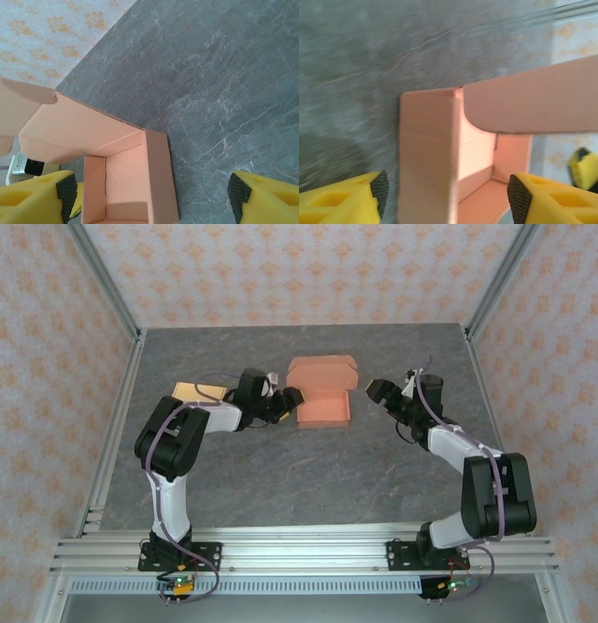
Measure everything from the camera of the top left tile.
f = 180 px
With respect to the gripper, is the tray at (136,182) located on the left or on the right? Left.
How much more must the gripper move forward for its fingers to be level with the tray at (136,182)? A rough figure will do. 12 centimeters.
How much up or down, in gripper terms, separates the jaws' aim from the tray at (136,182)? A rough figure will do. 13 centimeters down.
